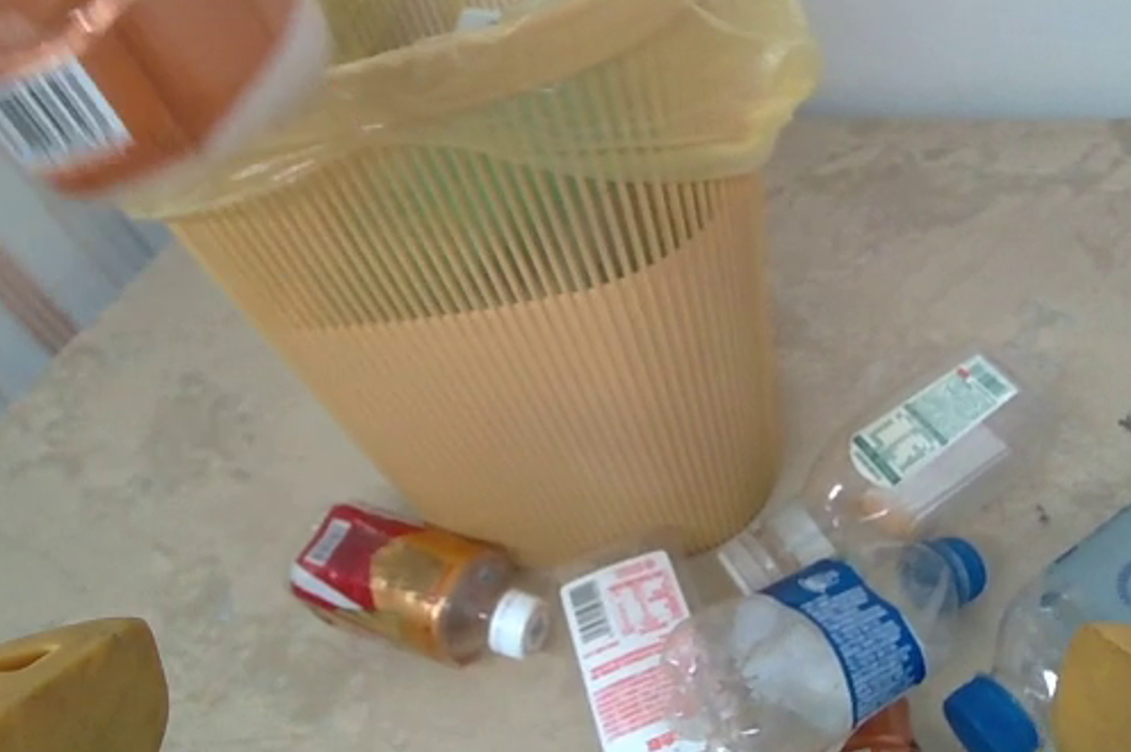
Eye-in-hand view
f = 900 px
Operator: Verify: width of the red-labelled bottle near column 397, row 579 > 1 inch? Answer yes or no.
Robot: yes
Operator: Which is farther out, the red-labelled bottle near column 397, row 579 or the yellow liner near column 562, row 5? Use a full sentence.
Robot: Ranking the red-labelled bottle near column 397, row 579 and the yellow liner near column 562, row 5 by depth, the farther comes out as the red-labelled bottle.
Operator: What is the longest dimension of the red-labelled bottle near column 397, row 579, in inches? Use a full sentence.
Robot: Tip to tip, the red-labelled bottle near column 397, row 579 measures about 5.0 inches.
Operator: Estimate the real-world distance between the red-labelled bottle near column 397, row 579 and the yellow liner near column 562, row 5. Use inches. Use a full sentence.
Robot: The straight-line distance between the red-labelled bottle near column 397, row 579 and the yellow liner near column 562, row 5 is 11.4 inches.
